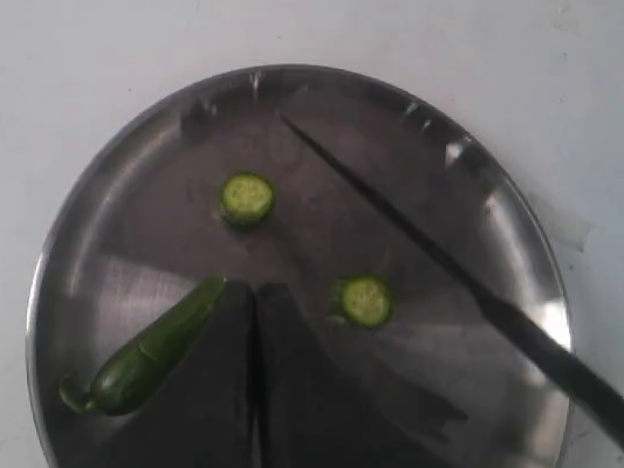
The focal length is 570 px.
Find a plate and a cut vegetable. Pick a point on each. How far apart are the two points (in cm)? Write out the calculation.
Plate: at (138, 232), depth ≈ 28.3 cm
Cut vegetable: at (362, 297), depth ≈ 28.2 cm
Offset in the image plane ≈ 11.4 cm
Depth offset = 28.3 - 28.2 = 0.1 cm
Distance = sqrt(offset in the image plane^2 + depth offset^2) = sqrt(11.4^2 + 0.1^2) = 11.4 cm
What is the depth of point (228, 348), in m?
0.089
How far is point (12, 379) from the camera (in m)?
0.248
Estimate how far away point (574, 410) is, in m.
0.299
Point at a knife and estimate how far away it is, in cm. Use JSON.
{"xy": [589, 391], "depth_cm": 30.5}
